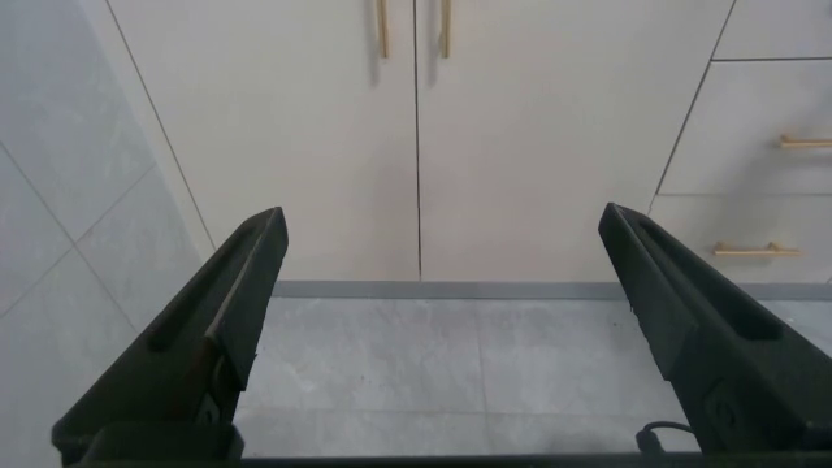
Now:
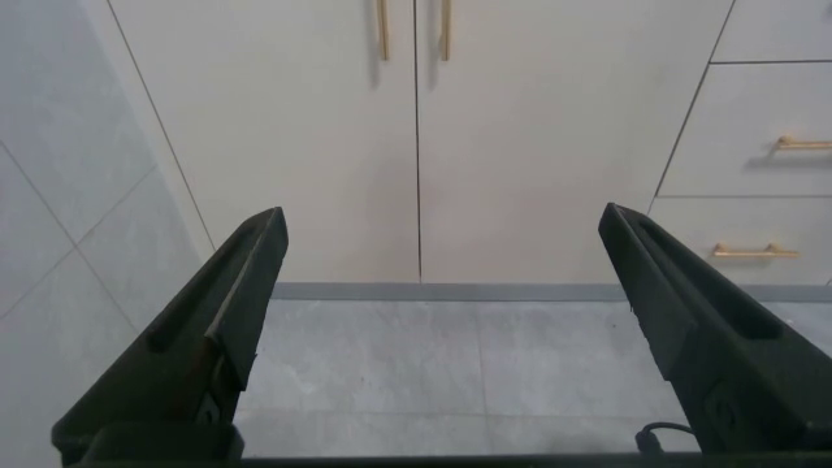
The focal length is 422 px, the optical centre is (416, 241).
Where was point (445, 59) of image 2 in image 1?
[445, 56]
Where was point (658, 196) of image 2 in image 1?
[659, 194]
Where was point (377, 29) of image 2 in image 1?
[377, 27]
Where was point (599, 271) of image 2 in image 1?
[600, 270]
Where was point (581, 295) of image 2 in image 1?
[581, 294]
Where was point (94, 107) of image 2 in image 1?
[92, 105]
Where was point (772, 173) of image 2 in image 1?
[773, 171]
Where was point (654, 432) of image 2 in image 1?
[655, 431]
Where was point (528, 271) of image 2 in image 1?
[528, 269]
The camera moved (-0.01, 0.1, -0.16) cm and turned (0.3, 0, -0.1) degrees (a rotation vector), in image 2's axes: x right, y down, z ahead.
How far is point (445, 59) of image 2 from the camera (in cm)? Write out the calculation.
Same point in image 1: (445, 56)
Lens distortion: small
With the camera's turn undone = (445, 56) rotated by (-0.3, 0, 0.1) degrees = (445, 59)
Parallax in x = 445 − 445 = 0 px, too small to triangulate
Depth ≈ 57.3 cm
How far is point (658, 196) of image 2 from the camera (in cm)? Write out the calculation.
Same point in image 1: (659, 194)
Lens distortion: small
With the camera's turn undone = (659, 194) rotated by (-0.3, 0, 0.1) degrees = (659, 197)
Parallax in x = 659 − 658 = 1 px, too small to triangulate
Depth ≈ 72.7 cm
